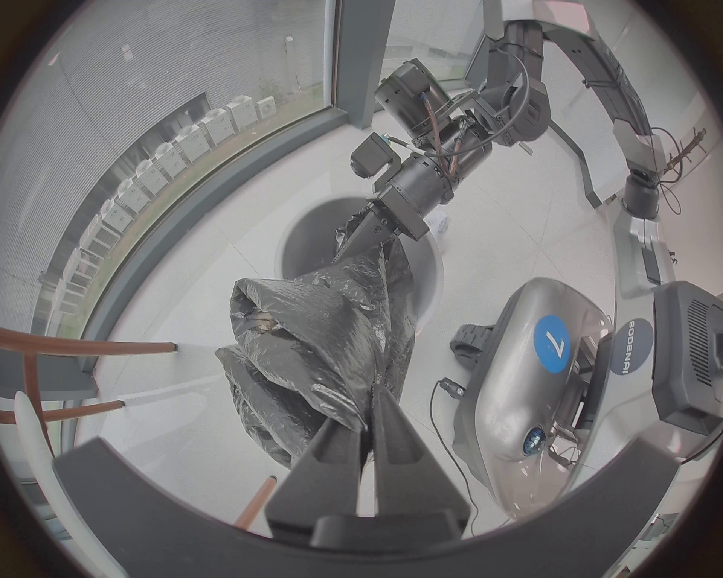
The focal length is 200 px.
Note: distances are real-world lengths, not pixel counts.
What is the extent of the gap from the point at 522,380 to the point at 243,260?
2.085ft

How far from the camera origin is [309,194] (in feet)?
1.75

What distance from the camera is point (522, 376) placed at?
0.758 feet

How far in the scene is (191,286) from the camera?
425 millimetres

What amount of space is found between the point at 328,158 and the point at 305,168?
88 mm

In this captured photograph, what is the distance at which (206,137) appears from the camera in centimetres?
36.5

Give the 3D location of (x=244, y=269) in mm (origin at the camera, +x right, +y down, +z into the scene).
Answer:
(-297, -51, 456)

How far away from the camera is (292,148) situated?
0.56 metres

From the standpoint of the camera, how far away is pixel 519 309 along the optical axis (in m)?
0.29

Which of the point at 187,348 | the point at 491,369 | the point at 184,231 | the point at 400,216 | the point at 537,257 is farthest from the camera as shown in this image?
the point at 537,257

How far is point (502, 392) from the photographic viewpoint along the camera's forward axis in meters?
0.23

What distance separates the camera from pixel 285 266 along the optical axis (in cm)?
24.5

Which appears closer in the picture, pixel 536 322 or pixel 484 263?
pixel 536 322

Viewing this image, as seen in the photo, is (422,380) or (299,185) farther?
(299,185)

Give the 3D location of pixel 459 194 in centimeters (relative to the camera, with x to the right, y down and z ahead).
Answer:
(35.0, -34.0, 61.1)

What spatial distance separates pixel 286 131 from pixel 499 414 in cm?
91.6

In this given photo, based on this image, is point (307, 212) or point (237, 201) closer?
point (307, 212)

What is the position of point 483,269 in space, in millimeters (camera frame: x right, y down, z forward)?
(375, -64, 539)

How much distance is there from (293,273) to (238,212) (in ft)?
1.34

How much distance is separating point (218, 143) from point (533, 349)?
888 millimetres

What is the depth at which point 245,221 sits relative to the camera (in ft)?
1.61

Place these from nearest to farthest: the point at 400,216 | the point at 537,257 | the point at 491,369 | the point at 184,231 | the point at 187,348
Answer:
1. the point at 400,216
2. the point at 491,369
3. the point at 187,348
4. the point at 184,231
5. the point at 537,257

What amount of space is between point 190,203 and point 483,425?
848 mm
